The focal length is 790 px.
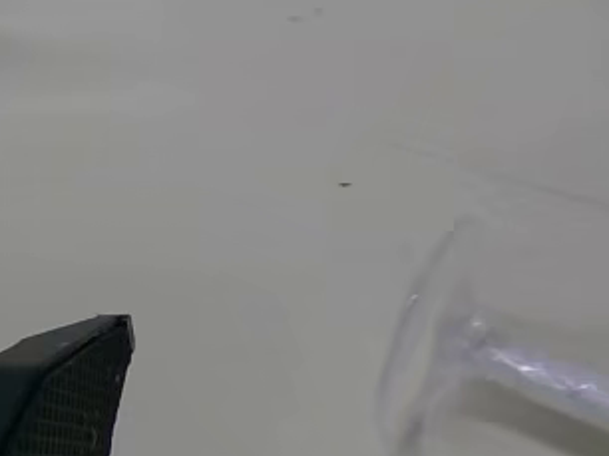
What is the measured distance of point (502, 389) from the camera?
23.7 centimetres

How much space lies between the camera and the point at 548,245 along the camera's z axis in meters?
0.282

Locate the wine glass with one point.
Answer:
(528,371)

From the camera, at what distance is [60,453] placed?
2.99 inches

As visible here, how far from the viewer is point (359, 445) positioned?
229 mm

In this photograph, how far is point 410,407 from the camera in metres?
0.236

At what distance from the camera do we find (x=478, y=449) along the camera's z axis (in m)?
0.224

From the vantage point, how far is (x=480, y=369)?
0.796ft

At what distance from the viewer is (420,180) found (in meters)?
0.312
